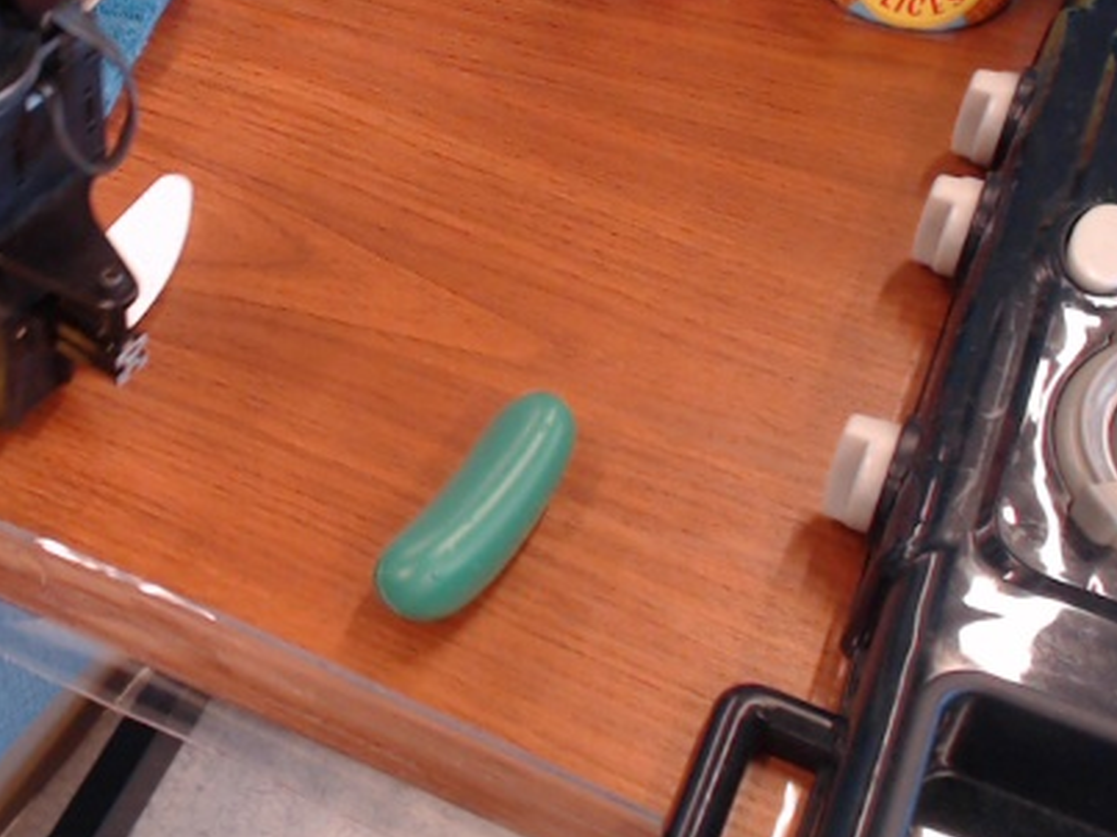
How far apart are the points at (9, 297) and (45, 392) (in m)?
0.046
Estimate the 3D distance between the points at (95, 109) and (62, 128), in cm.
1.1
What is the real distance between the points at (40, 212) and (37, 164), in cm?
1.4
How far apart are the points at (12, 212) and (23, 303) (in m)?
0.022
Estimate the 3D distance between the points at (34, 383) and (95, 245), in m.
0.056
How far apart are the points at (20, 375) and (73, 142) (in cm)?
5.9
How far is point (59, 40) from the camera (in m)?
0.386
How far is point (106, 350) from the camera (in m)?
0.398
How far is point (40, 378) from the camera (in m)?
0.438
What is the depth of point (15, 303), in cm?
40.3
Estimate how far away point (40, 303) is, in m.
0.406
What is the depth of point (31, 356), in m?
0.413
